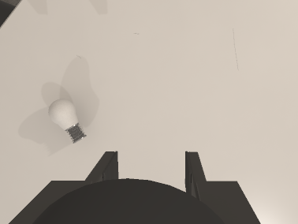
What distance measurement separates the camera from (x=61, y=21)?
24.5 cm

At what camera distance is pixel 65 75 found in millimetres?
252

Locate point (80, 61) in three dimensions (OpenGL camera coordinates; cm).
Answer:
(-6.1, 4.5, -24.9)

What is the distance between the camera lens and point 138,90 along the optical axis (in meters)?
0.25

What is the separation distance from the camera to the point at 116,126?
25.6cm

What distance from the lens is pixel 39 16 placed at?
0.25 metres

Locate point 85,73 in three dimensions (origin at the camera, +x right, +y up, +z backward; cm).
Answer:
(-5.7, 3.4, -25.1)

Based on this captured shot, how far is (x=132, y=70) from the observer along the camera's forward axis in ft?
0.81

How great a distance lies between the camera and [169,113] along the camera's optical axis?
0.25 meters

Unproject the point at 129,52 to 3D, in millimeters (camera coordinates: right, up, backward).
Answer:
(-17, 53, -245)

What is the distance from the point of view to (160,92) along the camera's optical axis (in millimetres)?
248

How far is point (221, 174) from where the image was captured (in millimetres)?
256
